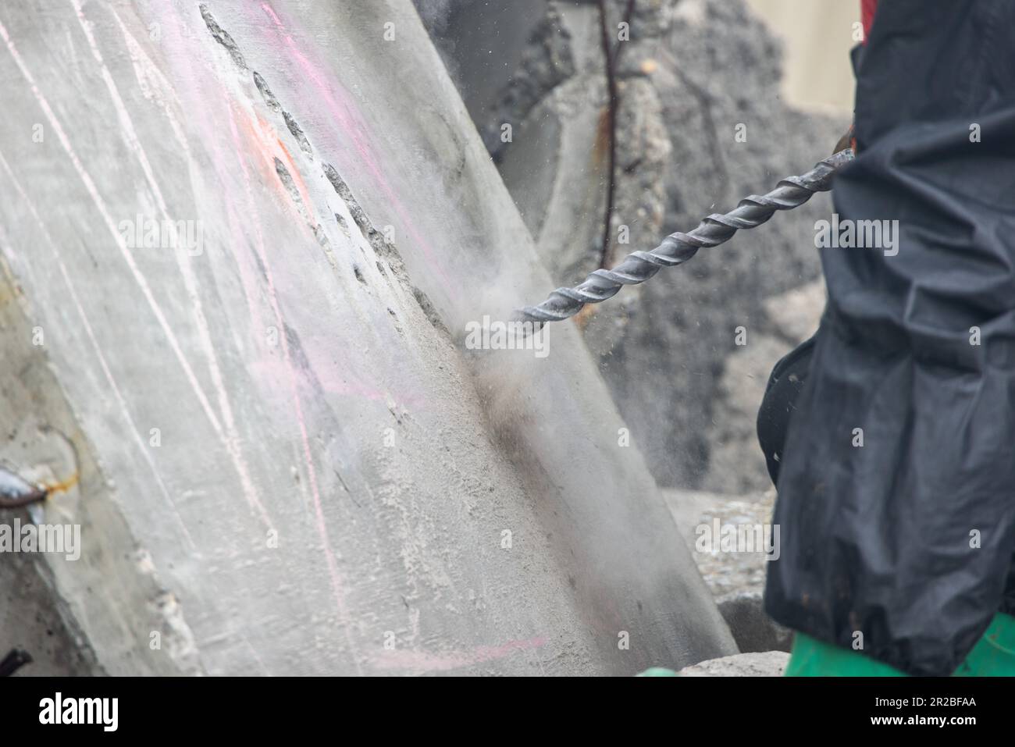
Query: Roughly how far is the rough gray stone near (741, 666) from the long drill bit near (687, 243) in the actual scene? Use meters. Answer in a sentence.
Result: The 3D distance between the rough gray stone near (741, 666) and the long drill bit near (687, 243) comes to 0.406 m.
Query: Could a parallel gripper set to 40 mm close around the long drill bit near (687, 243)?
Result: yes
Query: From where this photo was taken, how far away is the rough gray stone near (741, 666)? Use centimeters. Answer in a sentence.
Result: From the lens, the rough gray stone near (741, 666) is about 142.4 cm away.
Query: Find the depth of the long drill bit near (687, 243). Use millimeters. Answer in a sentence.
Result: The estimated depth of the long drill bit near (687, 243) from the camera is 1527 mm.
